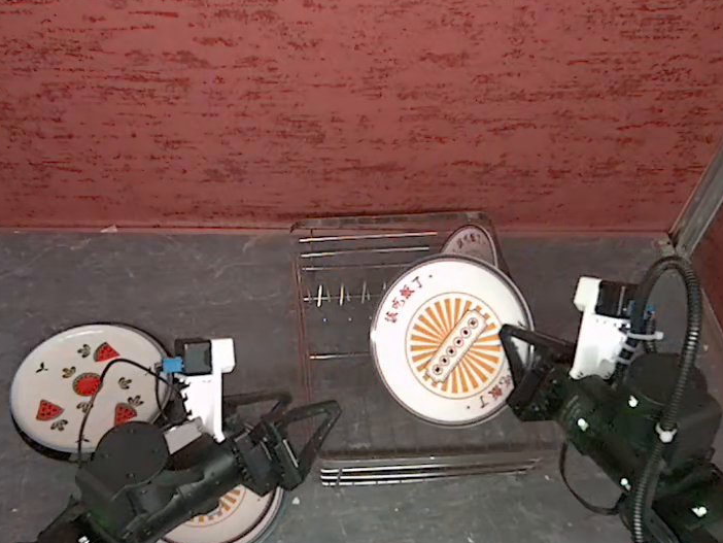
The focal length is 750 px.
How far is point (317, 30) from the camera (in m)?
0.986
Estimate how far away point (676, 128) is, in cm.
113.0
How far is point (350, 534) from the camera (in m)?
0.917
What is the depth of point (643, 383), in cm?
57.0
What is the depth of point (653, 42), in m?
1.014
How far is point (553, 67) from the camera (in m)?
1.035
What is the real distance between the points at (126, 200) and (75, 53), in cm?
27.1
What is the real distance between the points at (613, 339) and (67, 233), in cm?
90.5
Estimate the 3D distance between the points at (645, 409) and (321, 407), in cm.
26.5
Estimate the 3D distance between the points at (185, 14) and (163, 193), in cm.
32.1
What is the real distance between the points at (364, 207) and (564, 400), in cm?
64.7
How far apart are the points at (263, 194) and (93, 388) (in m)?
0.424
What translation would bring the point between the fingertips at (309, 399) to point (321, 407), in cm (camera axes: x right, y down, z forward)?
1.0, 0.1, -5.3
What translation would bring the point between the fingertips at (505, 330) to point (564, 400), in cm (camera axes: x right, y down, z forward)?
2.7, 5.9, -9.5
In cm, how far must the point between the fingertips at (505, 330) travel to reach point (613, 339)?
12.5
